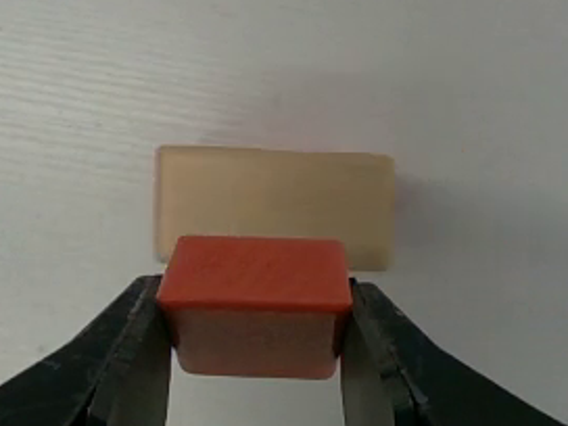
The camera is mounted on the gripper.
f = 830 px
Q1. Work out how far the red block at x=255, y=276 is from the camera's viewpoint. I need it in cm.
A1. 13.6 centimeters.

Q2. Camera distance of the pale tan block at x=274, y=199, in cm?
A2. 20.4 centimeters.

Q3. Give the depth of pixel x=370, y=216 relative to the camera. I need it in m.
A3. 0.205 meters.

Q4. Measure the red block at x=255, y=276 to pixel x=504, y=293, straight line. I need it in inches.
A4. 7.3 inches.

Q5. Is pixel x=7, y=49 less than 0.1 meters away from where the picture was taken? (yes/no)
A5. No.

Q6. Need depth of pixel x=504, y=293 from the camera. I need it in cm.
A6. 29.9 centimeters.

